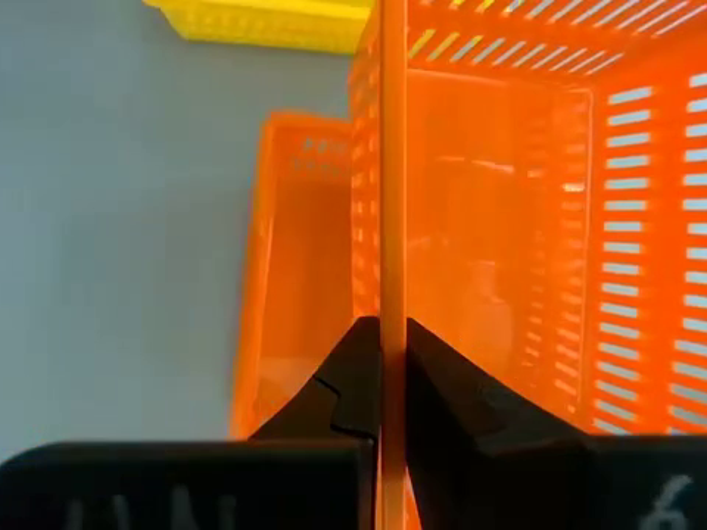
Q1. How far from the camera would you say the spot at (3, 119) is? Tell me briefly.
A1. Its depth is about 20.5 centimetres.

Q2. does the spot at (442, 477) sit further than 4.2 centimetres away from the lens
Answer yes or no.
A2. Yes

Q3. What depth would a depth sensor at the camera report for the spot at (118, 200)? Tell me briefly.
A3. 21.9 centimetres or so.

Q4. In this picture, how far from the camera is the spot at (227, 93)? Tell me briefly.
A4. Maybe 23.2 centimetres.

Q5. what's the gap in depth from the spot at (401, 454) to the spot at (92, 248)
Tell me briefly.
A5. The spot at (92, 248) sits 12.8 centimetres further back.

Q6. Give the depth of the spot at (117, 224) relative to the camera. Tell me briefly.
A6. 21.9 centimetres or so.

